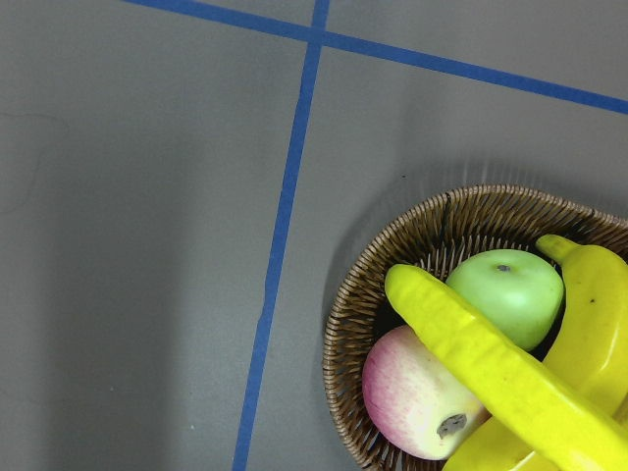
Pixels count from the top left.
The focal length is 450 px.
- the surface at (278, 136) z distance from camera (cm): 31.7
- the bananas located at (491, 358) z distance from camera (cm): 23.1
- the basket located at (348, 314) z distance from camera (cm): 30.3
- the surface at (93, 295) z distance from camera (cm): 31.4
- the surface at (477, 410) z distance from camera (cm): 27.1
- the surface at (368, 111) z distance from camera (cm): 32.2
